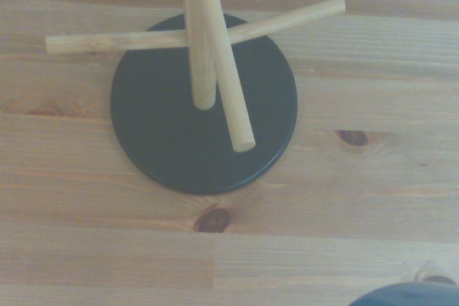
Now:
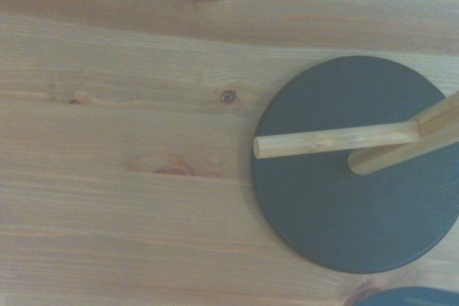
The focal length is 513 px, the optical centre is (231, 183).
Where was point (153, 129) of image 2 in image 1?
[27, 78]
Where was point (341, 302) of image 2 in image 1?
[192, 221]
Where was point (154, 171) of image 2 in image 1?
[27, 113]
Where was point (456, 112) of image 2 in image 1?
[185, 7]
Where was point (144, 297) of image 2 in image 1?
[17, 221]
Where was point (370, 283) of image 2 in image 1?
[216, 204]
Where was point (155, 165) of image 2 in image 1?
[28, 108]
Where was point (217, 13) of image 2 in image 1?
out of view
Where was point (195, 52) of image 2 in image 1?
[65, 12]
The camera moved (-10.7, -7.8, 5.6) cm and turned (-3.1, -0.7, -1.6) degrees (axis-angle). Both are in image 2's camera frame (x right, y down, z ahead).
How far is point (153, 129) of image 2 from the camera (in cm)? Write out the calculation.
Same point in image 1: (27, 78)
Lens distortion: small
With the camera's turn undone = (27, 78) rotated by (3.1, 0.7, 1.6) degrees = (35, 44)
Parallax in x = 35 - 153 = -118 px
Pixels from centre = 35 - 231 = -196 px
Depth = (focal length * move right - pixels from centre * move ahead) / parallax = (513 * (-10.7) - (-196) * 5.6) / (-118) = (-5489.1 - (-1097.6)) / (-118) = -4391.5 / (-118) = 37.2 cm
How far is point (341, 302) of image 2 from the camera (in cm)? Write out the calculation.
Same point in image 1: (192, 221)
Lens distortion: small
With the camera's turn undone = (192, 221) rotated by (3.1, 0.7, 1.6) degrees = (198, 192)
Parallax in x = 198 - 341 = -143 px
Pixels from centre = 198 - 231 = -33 px
Depth = (focal length * move right - pixels from centre * move ahead) / parallax = (513 * (-10.7) - (-33) * 5.6) / (-143) = (-5489.1 - (-184.8)) / (-143) = -5304.3 / (-143) = 37.1 cm
